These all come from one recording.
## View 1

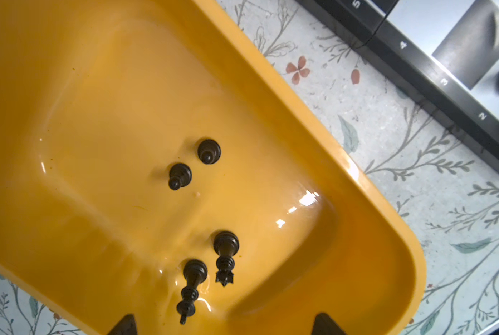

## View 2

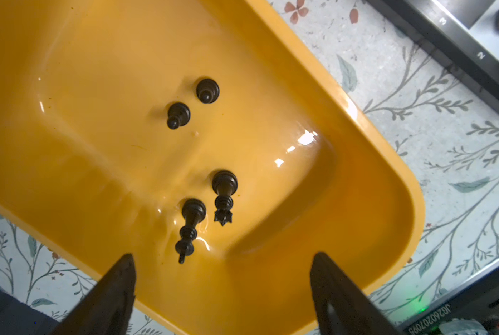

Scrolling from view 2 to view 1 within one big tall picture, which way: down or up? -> up
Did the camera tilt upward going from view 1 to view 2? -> no
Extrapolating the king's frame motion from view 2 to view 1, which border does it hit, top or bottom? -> bottom
